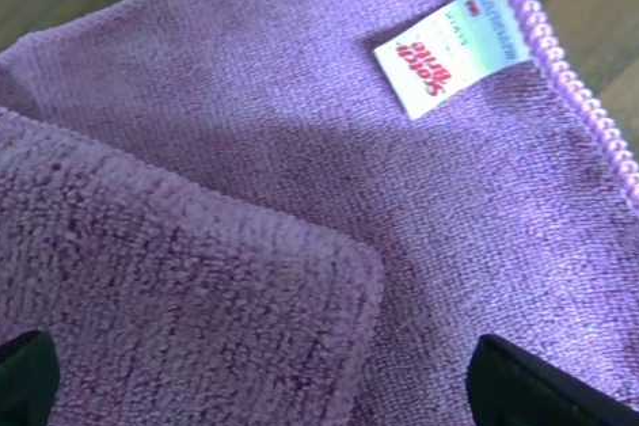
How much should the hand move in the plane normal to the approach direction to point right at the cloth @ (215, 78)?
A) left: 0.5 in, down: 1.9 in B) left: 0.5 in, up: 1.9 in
B
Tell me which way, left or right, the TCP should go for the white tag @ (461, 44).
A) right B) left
A
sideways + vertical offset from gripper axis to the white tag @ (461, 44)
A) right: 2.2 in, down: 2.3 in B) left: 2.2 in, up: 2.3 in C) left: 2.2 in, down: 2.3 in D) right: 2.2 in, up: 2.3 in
D
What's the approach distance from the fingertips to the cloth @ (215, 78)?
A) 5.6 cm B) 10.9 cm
A
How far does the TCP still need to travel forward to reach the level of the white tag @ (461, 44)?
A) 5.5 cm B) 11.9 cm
A
